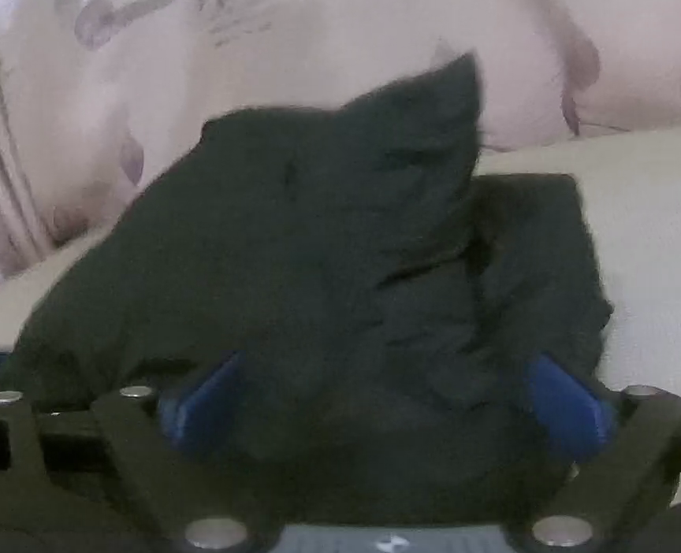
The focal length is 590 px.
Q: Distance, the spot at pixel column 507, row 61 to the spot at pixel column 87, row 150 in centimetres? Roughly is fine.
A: about 65 centimeters
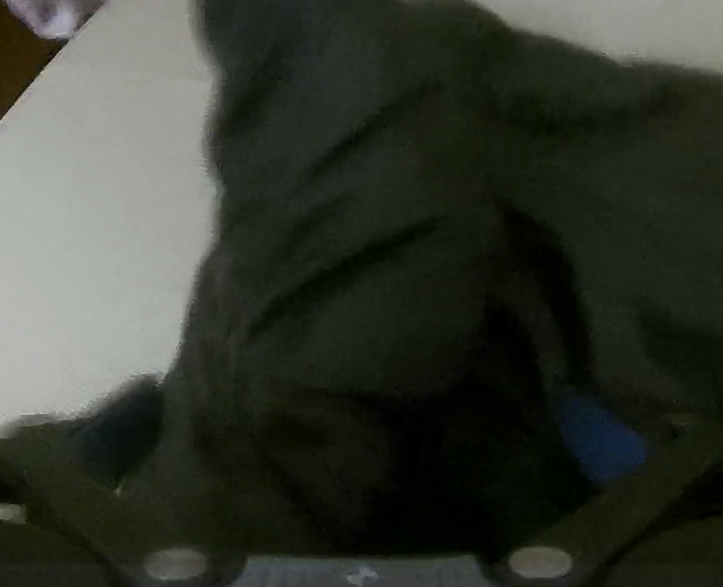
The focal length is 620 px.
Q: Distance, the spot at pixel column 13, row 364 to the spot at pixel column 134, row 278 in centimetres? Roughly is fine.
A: about 11 centimeters
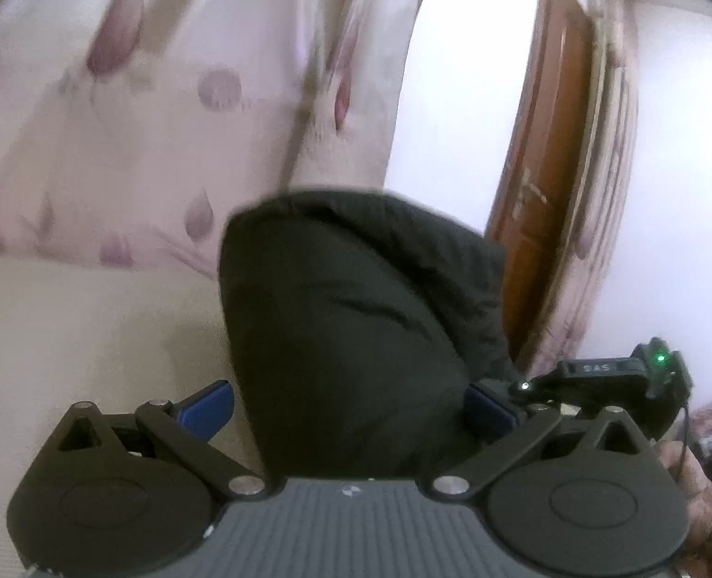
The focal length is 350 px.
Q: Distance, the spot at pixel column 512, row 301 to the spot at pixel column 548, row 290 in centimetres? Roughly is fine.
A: about 20 centimeters
